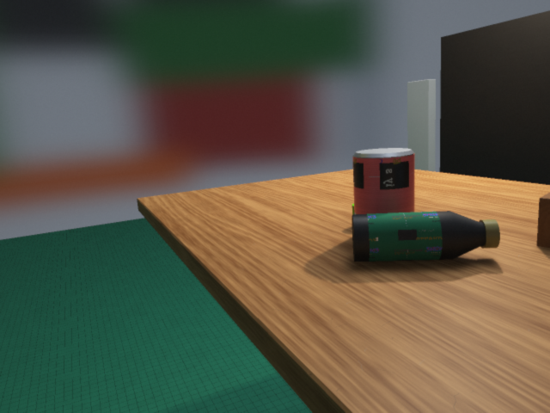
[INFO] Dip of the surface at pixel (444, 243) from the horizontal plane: 86°
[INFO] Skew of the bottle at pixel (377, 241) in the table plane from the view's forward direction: 82°
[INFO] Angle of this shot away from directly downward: 78°
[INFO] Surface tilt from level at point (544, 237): 90°
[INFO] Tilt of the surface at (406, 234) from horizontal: 69°
